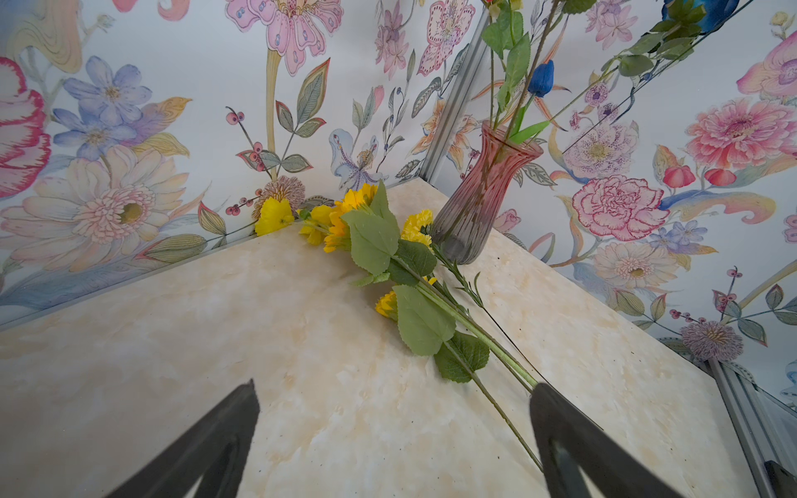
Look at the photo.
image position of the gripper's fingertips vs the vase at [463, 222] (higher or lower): lower
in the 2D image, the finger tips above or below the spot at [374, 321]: below
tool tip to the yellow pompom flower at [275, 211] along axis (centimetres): 32.8
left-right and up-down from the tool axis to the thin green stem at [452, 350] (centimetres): 7.0 to the right, then 17.4 down
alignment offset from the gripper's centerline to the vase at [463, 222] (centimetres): 11.7 to the right, then 9.8 down
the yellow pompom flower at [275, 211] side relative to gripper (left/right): left
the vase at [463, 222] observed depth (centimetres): 47.7
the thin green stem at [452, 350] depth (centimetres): 33.9
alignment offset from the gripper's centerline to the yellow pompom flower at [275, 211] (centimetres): 17.7 to the left, then 6.1 down
